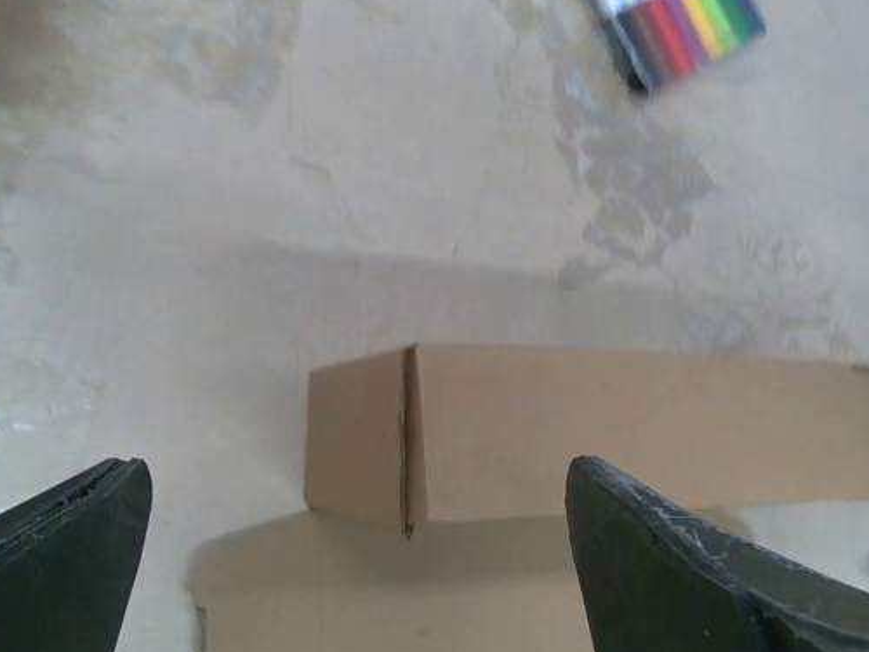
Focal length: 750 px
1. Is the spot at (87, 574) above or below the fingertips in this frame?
In the frame, the spot at (87, 574) is below the fingertips.
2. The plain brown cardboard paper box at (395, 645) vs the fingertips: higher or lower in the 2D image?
The plain brown cardboard paper box at (395, 645) is lower in the 2D image.
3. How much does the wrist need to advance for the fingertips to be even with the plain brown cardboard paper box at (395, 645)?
1.1 inches more.
